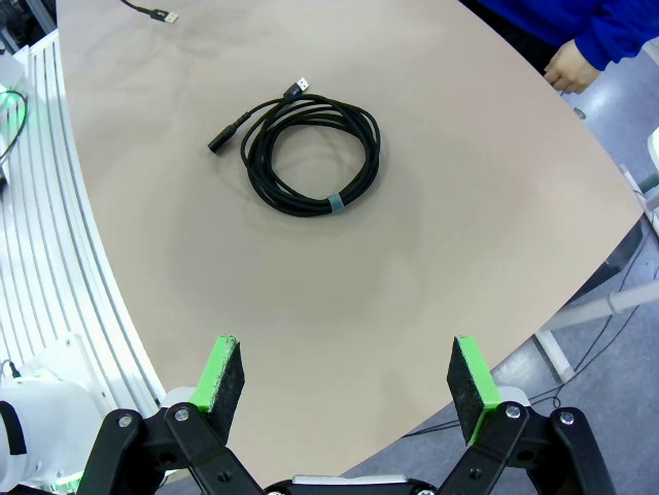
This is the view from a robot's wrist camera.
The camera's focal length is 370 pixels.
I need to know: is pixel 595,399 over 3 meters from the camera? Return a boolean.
False

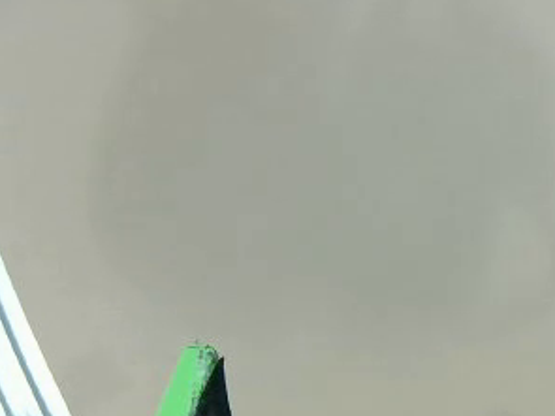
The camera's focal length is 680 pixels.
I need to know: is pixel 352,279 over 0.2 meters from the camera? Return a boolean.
True

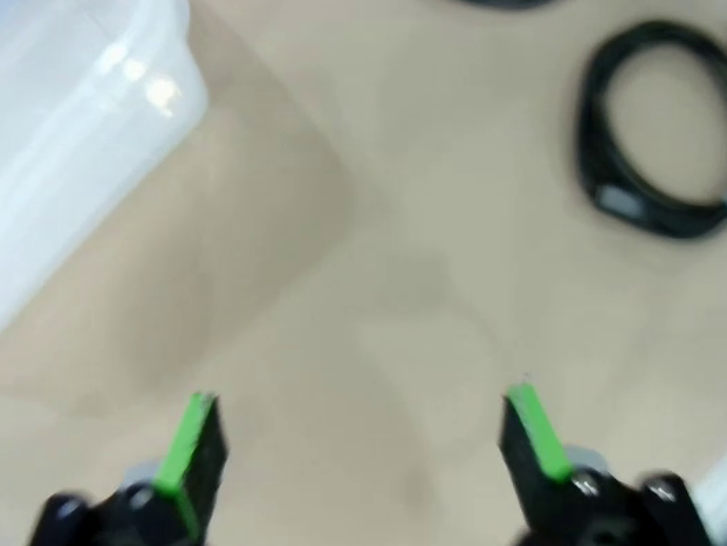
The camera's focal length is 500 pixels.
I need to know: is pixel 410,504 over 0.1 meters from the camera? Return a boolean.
True

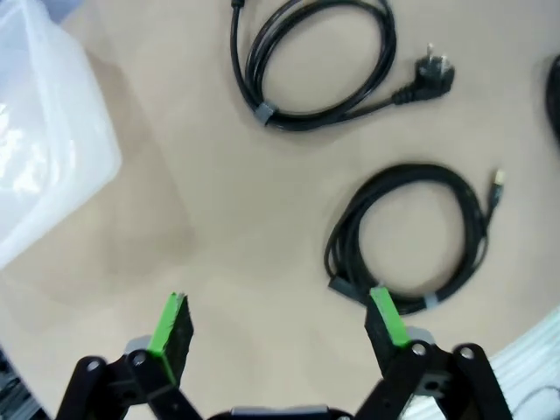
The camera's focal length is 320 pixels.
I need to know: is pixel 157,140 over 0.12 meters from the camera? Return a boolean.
True

